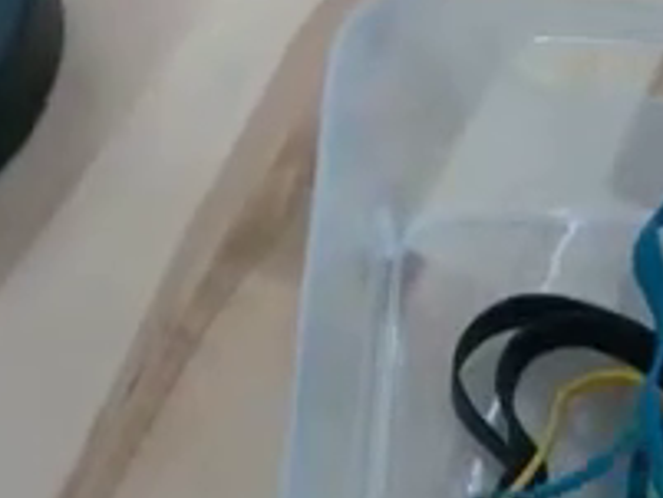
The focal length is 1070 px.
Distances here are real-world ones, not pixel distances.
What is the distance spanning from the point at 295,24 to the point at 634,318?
140mm

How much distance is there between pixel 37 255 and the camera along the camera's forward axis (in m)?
0.318

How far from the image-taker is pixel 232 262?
31.1 centimetres

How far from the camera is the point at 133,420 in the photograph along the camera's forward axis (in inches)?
11.44

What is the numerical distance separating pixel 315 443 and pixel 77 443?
5.8cm

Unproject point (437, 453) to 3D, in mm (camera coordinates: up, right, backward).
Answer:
(-52, 27, -275)

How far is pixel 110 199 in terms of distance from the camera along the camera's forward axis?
0.324 meters

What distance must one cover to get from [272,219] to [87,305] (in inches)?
2.09

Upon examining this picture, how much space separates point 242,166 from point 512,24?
10.2 cm

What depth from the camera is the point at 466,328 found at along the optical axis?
0.275 m

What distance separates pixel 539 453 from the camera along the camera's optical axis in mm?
259

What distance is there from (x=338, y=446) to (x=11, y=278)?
0.099 meters

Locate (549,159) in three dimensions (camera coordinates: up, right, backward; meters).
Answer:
(0.027, 0.064, -0.318)

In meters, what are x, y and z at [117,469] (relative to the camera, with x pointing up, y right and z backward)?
(-0.056, -0.052, -0.284)

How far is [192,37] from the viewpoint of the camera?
0.350 m

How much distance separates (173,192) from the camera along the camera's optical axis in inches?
12.75

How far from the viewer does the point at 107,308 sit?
30.8 centimetres

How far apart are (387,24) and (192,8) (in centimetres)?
12.1
